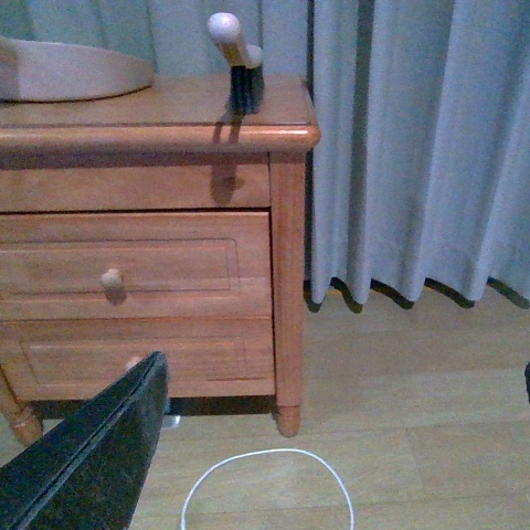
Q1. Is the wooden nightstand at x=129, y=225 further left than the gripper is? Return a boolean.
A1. true

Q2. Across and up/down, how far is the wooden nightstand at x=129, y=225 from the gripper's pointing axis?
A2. The gripper should go 0.205 metres left and 0.129 metres down.

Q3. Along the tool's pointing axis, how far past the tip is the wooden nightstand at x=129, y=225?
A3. Roughly 0.366 metres ahead of the tips.

